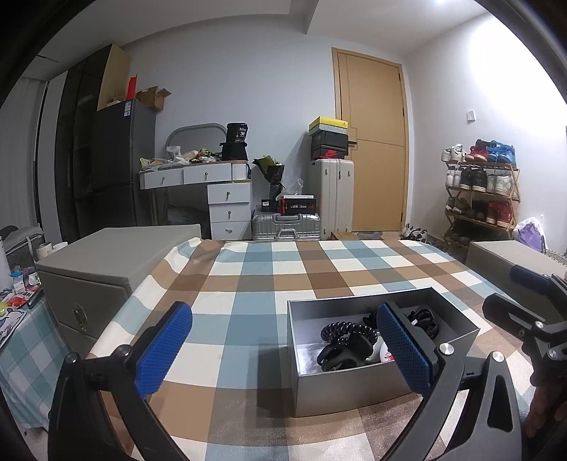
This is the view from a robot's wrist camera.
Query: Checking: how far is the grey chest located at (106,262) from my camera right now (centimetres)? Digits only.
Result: 32.6
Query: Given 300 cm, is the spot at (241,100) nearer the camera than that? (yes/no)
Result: yes
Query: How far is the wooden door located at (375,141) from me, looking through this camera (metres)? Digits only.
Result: 2.042
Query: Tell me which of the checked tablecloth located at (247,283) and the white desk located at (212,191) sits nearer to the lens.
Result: checked tablecloth
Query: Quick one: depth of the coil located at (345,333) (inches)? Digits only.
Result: 7.6
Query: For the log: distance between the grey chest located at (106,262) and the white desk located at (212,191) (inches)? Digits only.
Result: 54.1
